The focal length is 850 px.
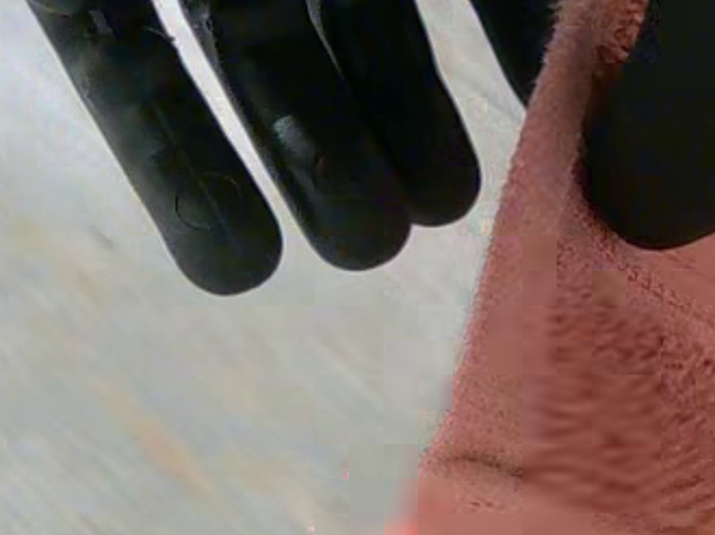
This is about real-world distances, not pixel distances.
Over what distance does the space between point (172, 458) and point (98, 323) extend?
116 mm

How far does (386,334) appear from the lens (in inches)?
22.87

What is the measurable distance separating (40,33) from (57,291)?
0.752 ft

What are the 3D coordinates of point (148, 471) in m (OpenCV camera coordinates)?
(-0.139, 0.138, 0.592)

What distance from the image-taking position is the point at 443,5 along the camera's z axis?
0.65 m

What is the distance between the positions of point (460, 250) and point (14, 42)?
0.42 m

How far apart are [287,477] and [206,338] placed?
0.12m

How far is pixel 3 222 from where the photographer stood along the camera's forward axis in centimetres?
68.1

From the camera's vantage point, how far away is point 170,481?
0.59 meters

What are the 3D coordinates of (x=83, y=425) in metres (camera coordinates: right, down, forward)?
(-0.188, 0.110, 0.613)

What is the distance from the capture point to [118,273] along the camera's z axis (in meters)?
0.64

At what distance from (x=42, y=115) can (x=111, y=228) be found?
0.12 meters

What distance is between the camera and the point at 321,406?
0.58 m

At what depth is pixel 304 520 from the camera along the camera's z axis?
55.6 centimetres

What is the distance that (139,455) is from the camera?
596 mm

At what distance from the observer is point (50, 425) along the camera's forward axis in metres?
0.62

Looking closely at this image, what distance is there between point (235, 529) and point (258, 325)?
137mm

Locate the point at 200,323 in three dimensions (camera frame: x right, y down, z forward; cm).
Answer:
(-10.9, 4.0, 61.6)
